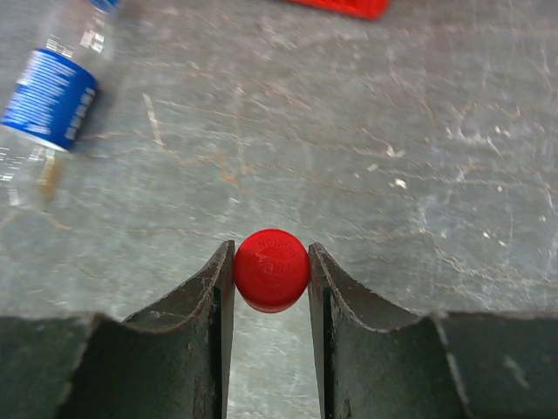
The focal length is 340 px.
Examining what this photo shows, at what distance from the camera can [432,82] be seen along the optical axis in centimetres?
25.6

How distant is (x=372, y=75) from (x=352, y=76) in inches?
0.62

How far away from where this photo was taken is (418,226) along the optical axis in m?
0.235

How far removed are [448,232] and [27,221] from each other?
384 millimetres

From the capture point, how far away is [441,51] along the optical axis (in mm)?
260

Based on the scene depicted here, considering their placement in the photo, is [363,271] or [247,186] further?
[247,186]

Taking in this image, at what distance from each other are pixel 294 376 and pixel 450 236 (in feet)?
0.468

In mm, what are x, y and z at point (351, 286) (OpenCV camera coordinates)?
(21, 21, 96)

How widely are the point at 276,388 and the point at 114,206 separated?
211mm

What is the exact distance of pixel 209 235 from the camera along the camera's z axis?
0.914 feet

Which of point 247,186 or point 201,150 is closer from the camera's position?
point 247,186

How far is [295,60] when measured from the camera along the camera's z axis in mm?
294

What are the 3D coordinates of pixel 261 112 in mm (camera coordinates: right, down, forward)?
(-13, -84, 292)

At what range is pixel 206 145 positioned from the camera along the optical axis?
0.300m

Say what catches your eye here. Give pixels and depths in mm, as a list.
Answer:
- red cap (271, 272): 132 mm

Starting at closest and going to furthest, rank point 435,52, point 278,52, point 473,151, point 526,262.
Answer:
1. point 526,262
2. point 473,151
3. point 435,52
4. point 278,52

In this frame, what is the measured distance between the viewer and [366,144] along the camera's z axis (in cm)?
25.9

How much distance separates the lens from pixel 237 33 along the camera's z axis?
0.319m
